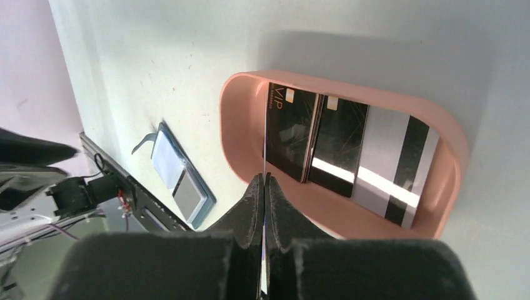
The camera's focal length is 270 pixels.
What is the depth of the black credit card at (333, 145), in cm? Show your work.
Real size ≈ 3.7 cm
Edge pixels: (315, 142), (360, 150)
Size in the image = √((360 - 315)² + (150 - 142)²) = 46 px
Distance from the camera = focal length · real size / size in the image = 270 · 3.7 / 46 = 21.7 cm
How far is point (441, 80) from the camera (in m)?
0.160
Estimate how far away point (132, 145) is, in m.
0.565
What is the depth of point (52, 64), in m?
0.758
